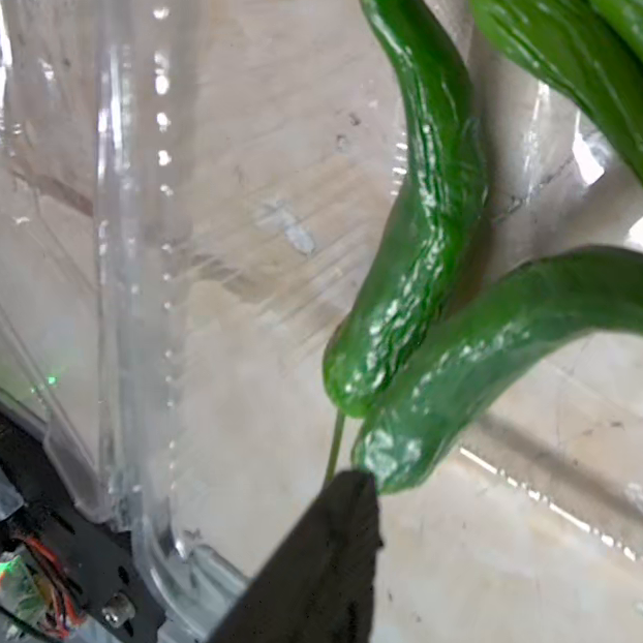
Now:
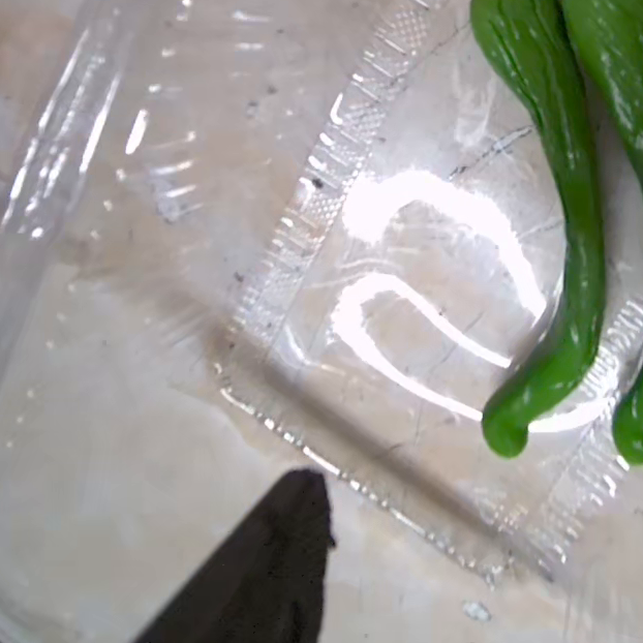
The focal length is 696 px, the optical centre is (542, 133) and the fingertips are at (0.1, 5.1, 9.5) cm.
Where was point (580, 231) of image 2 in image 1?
out of view
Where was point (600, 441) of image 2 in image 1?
out of view
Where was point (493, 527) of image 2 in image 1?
out of view
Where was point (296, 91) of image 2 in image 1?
[381, 116]
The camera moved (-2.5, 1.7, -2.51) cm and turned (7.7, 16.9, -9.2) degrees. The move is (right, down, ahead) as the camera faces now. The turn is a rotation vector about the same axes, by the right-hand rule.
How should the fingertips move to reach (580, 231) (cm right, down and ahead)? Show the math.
Match in image 1: out of view, so can't triangulate
Depth by eye ≈ 14.6 cm
Right of the camera ≈ 0.8 cm
Down from the camera ≈ 1.9 cm
From the fingertips = (right, down, depth) - fingertips = (0.8, 1.9, 14.6) - (0.1, 5.1, 9.5) = (0.7, -3.2, 5.1) cm
Would closing now pinch that exact spot? no
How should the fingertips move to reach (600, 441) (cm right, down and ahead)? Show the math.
Match in image 1: out of view, so can't triangulate
Depth by eye ≈ 16.6 cm
Right of the camera ≈ 1.4 cm
Down from the camera ≈ 6.9 cm
From the fingertips = (right, down, depth) - fingertips = (1.4, 6.9, 16.6) - (0.1, 5.1, 9.5) = (1.3, 1.8, 7.1) cm
Would closing now pinch that exact spot? no
